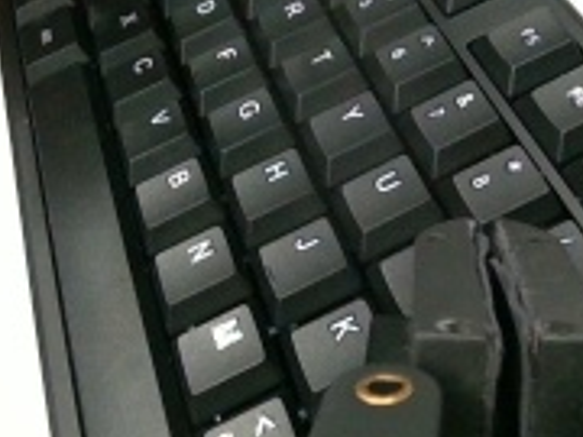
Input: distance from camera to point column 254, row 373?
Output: I'd say 122 mm.
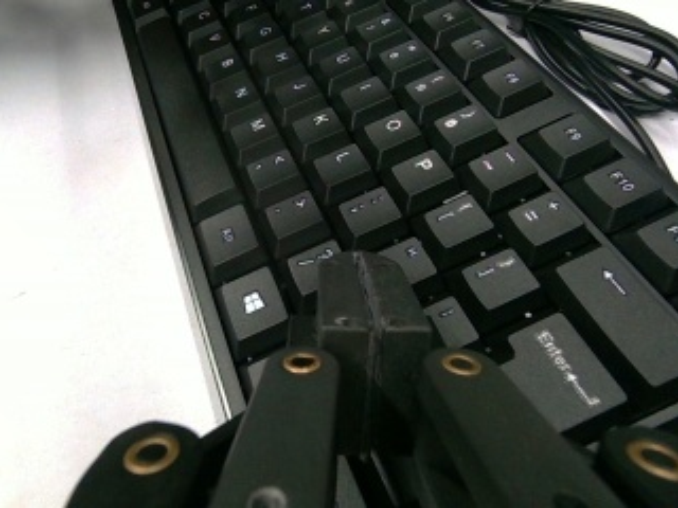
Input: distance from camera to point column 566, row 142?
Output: I'd say 130 mm.
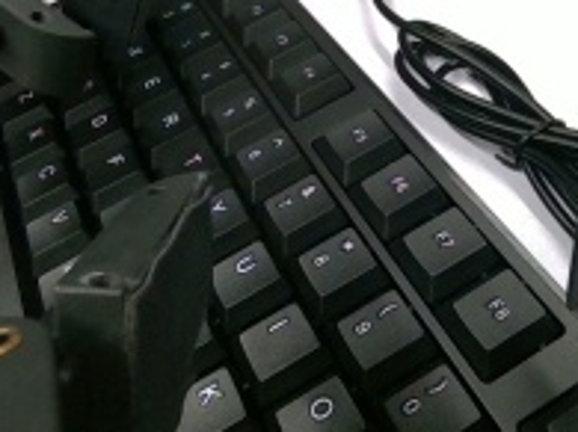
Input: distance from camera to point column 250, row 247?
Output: I'd say 152 mm.
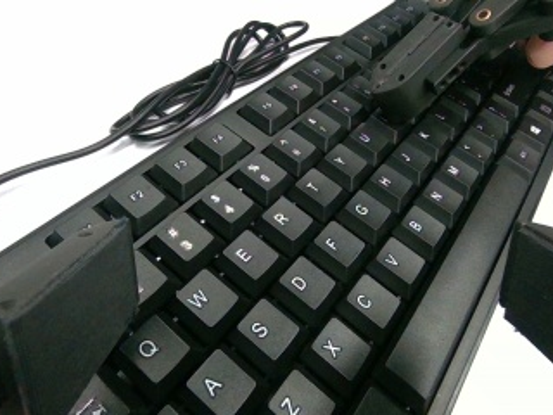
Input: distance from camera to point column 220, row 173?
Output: I'd say 141 mm.
